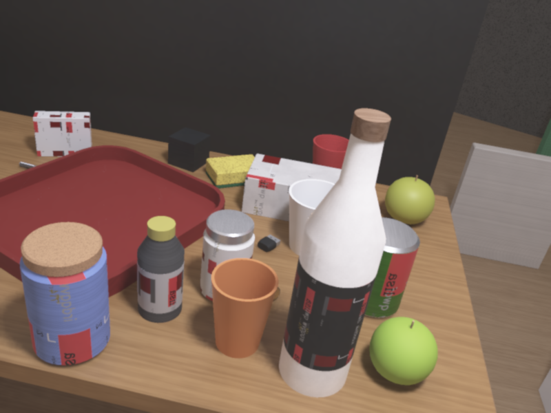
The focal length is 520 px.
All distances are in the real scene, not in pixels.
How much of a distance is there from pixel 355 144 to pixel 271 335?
0.28m

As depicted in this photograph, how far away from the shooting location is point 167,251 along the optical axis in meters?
0.57

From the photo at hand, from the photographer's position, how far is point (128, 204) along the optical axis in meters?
0.81

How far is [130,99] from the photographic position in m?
1.24

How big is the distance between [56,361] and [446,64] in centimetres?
90.7

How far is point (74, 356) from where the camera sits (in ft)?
1.75

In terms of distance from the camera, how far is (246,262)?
1.916 feet

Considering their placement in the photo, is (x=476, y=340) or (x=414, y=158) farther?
(x=414, y=158)

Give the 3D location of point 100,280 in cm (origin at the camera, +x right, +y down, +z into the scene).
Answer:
(-17.2, 7.3, 51.5)

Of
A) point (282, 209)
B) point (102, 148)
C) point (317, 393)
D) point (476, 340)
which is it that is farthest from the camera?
point (102, 148)

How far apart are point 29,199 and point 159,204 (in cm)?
19.1

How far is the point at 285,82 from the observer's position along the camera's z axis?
3.776 ft

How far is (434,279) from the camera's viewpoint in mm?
754

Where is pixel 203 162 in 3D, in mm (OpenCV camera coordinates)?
(-132, -81, 958)

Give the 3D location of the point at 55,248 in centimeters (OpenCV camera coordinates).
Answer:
(-20.8, 4.0, 49.5)

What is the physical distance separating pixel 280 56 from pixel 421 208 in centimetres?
49.0

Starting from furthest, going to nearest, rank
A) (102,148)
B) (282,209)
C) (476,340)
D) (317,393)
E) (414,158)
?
1. (414,158)
2. (102,148)
3. (282,209)
4. (476,340)
5. (317,393)

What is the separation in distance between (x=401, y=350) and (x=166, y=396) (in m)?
0.24

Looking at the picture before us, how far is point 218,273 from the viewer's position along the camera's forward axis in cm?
56.8

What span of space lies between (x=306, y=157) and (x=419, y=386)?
28.70 inches

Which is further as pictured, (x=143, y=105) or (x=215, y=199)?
(x=143, y=105)

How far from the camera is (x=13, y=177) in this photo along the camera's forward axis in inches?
31.20

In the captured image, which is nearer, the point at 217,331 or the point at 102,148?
the point at 217,331
